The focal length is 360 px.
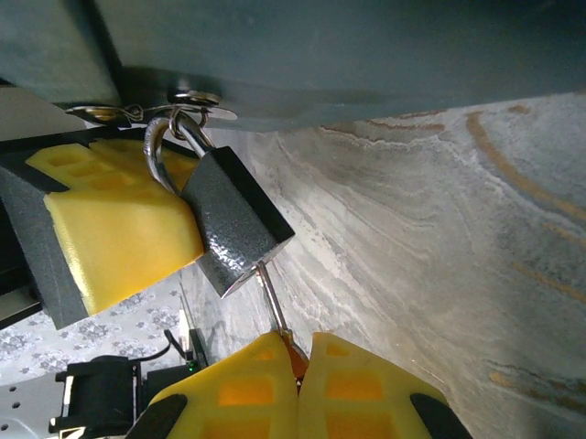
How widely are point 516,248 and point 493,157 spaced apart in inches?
0.67

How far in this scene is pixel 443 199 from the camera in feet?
0.253

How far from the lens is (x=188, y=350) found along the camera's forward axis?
0.498 metres

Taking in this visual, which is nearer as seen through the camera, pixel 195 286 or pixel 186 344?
pixel 195 286

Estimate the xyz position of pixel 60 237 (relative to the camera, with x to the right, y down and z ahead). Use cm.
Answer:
(-6.0, 0.4, 9.1)

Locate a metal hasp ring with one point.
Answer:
(197, 99)

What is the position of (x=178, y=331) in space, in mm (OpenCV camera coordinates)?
(-236, 228, 725)

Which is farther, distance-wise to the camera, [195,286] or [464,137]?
[195,286]

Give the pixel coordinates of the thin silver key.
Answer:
(272, 297)

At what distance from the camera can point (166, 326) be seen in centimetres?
71.6

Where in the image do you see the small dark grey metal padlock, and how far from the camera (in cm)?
[233, 224], 8.6 cm

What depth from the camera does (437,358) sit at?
0.265 ft

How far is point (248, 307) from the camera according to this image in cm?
23.4

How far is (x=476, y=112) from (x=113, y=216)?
8.5 cm

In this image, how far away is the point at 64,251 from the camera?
92 millimetres

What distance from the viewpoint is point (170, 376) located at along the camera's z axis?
414mm

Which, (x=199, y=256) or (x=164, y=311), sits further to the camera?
(x=164, y=311)

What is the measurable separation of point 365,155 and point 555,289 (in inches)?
2.34

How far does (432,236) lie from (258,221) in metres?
0.039

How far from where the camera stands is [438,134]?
0.078 metres
